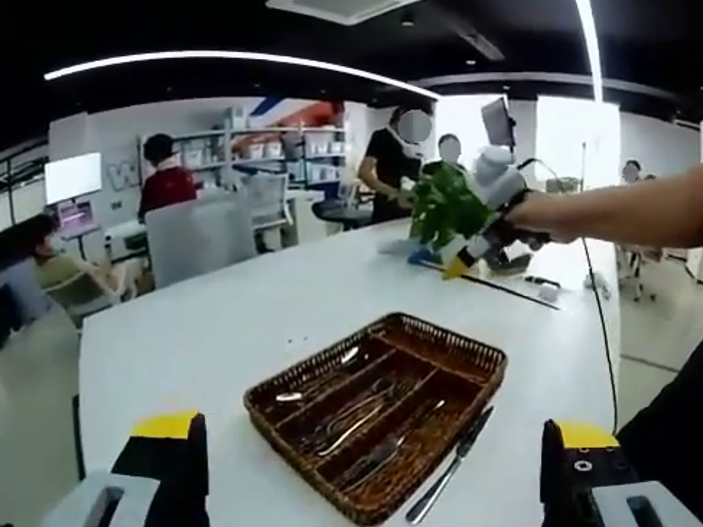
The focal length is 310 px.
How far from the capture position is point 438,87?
5.018 meters

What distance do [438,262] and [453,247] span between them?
9.8cm

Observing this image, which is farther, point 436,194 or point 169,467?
point 436,194

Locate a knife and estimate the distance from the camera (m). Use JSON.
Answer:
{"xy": [449, 465], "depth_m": 0.305}

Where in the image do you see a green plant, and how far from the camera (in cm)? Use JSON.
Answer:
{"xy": [451, 205], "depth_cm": 82.8}

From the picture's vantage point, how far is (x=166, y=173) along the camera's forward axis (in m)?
1.848

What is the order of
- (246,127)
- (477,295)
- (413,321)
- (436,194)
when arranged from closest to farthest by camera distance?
(413,321)
(477,295)
(436,194)
(246,127)

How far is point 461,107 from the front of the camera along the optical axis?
192.02 inches

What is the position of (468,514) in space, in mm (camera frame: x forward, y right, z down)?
(231, 122, 277)

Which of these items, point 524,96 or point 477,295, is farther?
point 524,96

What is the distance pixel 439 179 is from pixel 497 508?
33.63 inches

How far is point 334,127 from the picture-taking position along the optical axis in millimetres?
5868

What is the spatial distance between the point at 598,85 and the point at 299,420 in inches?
181.14

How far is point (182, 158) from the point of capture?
450.6 centimetres

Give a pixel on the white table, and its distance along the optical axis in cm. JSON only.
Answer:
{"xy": [231, 316], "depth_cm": 71.0}

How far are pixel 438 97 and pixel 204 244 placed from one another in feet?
18.276

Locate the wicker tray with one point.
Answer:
(465,406)

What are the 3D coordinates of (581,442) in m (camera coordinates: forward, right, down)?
(0.066, 0.075, 0.060)

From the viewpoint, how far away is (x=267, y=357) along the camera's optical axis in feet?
1.812

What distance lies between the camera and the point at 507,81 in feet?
12.984

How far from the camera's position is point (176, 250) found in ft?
3.515
